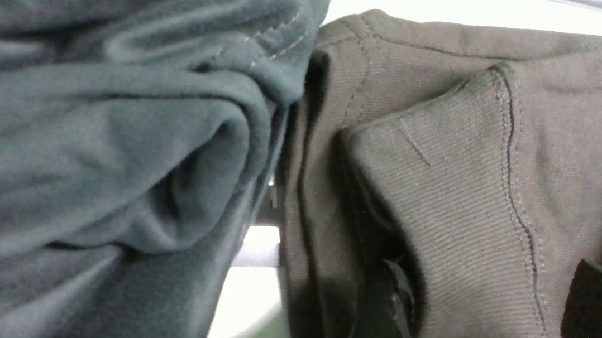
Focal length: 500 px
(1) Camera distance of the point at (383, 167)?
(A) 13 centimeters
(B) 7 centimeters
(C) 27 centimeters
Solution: (A) 13 centimeters
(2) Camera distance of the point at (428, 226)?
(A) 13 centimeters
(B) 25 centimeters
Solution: (A) 13 centimeters
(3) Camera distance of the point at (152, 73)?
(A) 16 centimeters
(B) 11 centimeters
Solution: (B) 11 centimeters
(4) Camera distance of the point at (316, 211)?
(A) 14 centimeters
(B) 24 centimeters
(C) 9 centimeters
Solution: (A) 14 centimeters
